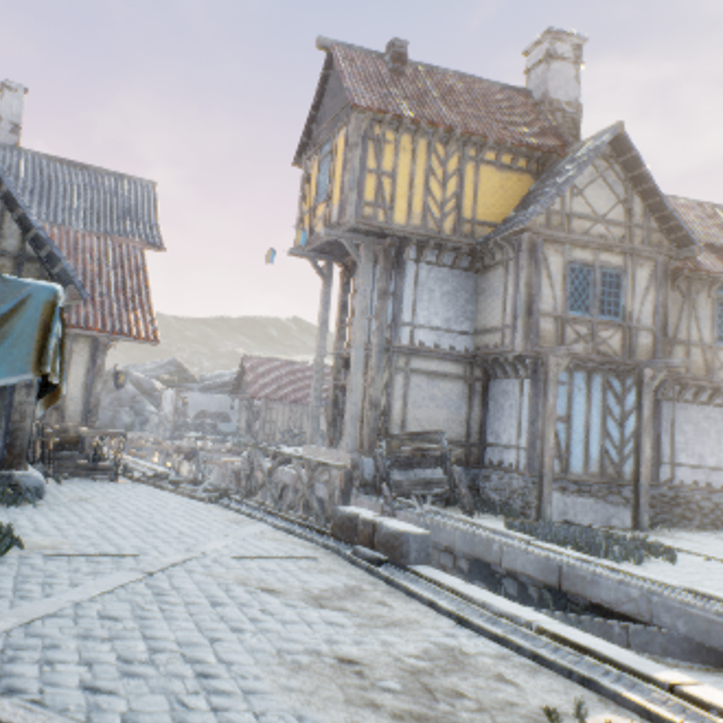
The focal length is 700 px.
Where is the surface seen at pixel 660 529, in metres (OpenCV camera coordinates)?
(7.32, 4.11, 19.36)

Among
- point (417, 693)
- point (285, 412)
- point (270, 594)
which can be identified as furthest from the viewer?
point (285, 412)

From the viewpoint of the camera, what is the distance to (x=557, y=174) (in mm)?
19475

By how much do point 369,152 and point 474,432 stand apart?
8129 millimetres

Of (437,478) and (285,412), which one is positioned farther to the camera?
(285,412)

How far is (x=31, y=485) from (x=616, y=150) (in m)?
16.3

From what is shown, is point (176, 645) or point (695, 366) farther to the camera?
point (695, 366)

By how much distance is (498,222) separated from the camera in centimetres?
2004

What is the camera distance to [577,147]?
20060 millimetres

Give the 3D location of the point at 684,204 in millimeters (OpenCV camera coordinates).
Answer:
(10019, -5070, 23741)

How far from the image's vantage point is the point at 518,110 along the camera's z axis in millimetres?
21829

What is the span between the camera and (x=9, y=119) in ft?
73.4

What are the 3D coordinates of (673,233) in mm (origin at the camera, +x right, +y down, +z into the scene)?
(7941, -3423, 19502)

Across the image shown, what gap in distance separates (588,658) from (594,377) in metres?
13.4

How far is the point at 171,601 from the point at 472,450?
47.2ft

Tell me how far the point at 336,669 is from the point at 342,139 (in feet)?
52.6

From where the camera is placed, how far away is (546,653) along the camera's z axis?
20.5ft

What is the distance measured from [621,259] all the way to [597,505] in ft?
20.4

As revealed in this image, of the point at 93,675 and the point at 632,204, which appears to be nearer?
the point at 93,675

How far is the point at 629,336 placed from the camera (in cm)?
1906

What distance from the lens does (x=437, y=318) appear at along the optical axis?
19.8 metres

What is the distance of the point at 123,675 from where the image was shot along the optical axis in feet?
14.9

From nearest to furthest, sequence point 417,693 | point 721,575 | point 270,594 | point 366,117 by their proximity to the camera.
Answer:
point 417,693
point 270,594
point 721,575
point 366,117
